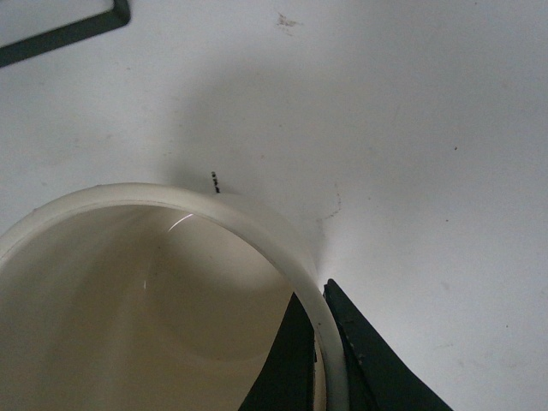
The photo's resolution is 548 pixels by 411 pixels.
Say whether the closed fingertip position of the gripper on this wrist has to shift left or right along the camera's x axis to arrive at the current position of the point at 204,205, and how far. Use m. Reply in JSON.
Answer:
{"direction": "left", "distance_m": 0.022}

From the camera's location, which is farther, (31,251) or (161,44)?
(161,44)

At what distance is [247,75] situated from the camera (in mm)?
173

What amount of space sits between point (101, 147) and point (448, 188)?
0.18m

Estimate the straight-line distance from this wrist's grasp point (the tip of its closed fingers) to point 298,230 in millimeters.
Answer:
73

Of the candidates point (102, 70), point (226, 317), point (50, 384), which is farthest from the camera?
point (102, 70)

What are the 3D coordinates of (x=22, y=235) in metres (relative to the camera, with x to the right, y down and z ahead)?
(-0.054, 0.006, 0.073)

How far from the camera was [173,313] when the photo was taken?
15.7 centimetres

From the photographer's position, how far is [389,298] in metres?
0.17

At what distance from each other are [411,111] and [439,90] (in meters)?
0.02

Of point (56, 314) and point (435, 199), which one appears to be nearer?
point (56, 314)

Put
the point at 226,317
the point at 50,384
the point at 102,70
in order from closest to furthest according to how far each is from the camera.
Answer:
the point at 50,384 < the point at 226,317 < the point at 102,70

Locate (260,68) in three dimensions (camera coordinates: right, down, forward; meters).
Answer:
(-0.007, -0.071, 0.172)

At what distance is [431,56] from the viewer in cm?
16.2

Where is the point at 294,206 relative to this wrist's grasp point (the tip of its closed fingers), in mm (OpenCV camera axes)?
(2, -24, 72)

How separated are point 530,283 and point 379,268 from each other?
71mm

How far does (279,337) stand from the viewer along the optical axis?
7.3 centimetres

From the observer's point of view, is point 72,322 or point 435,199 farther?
point 435,199

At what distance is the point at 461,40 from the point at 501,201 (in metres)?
0.08

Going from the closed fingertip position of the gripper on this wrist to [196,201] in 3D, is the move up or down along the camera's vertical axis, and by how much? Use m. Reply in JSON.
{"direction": "up", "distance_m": 0.024}

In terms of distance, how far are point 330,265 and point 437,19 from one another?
0.13 metres

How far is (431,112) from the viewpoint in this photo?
0.16 m

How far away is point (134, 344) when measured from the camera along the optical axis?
13.9cm

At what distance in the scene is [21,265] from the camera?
0.264 ft

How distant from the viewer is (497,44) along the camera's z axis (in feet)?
0.52

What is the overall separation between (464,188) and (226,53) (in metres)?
0.14

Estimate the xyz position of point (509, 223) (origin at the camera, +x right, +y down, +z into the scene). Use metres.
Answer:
(0.112, 0.006, 0.161)
